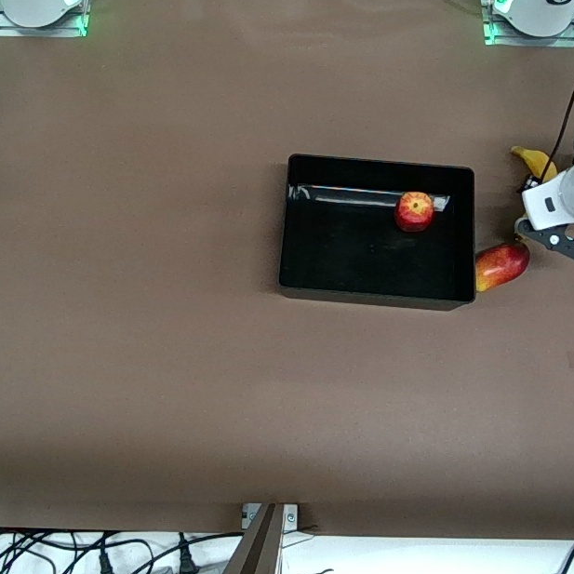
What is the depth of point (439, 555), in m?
0.954
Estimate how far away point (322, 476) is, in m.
0.982
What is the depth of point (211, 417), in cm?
101.4
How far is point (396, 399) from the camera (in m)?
1.027
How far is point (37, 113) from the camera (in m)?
1.199
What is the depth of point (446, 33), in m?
1.258
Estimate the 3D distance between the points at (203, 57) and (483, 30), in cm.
58.2
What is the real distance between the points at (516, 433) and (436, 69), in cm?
71.2
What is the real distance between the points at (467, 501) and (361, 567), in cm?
19.7
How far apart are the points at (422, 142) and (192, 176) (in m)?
0.452
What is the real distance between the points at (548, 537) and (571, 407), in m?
0.210
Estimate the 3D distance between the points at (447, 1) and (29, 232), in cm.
96.6
